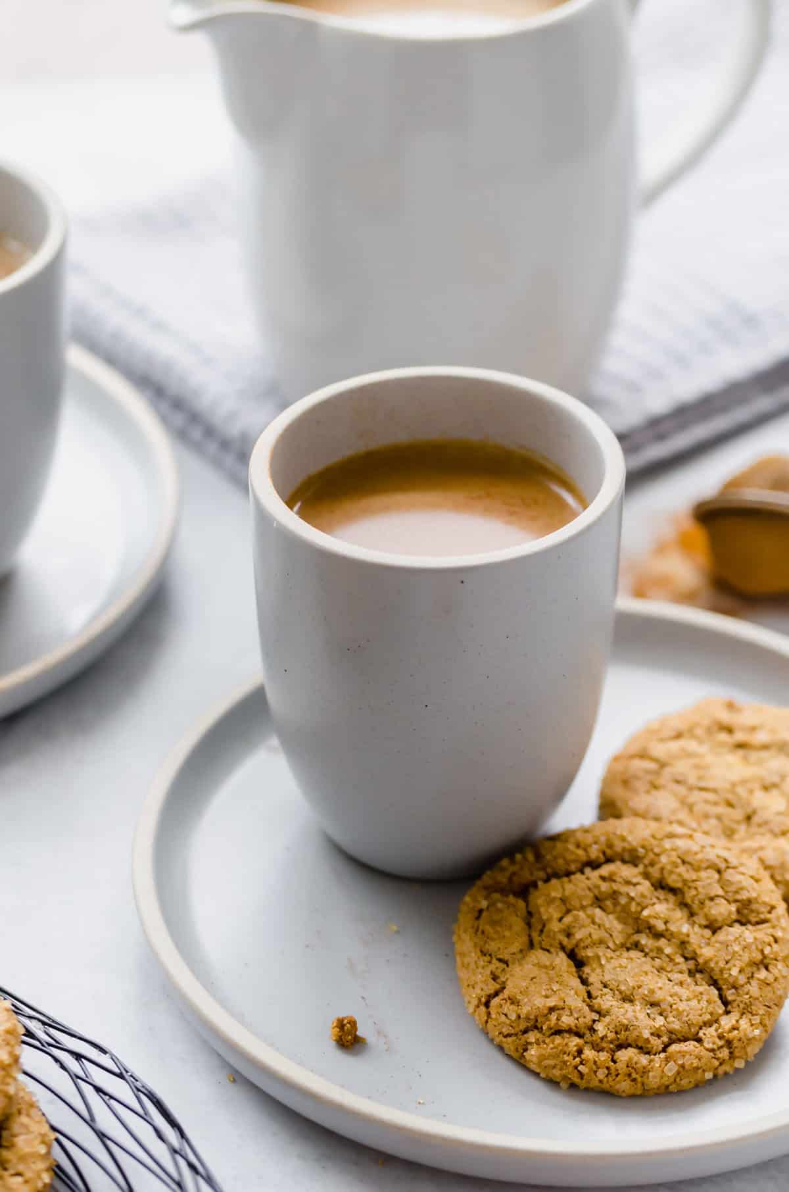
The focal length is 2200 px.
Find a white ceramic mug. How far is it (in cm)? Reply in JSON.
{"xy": [435, 637], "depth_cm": 44.9}
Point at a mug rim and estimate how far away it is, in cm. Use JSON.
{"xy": [435, 563], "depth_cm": 44.1}
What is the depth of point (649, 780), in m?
0.506
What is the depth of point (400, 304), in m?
0.596
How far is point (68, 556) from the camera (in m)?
0.608
